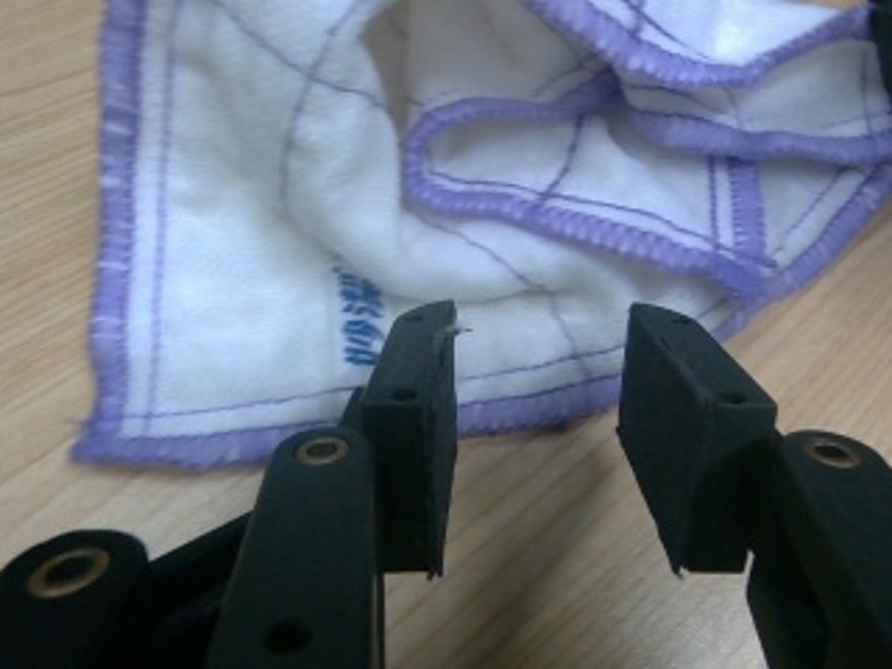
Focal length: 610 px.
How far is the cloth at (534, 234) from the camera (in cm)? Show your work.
Real size: about 16.0 cm
Endpoints: (104, 234), (851, 234)
Size in pixels = 851 - 104 = 747 px
Depth = focal length * real size / size in pixels = 610 * 16.0 / 747 = 13.1 cm
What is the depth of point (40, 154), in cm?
14.5
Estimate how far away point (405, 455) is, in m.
0.071
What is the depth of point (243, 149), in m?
0.114
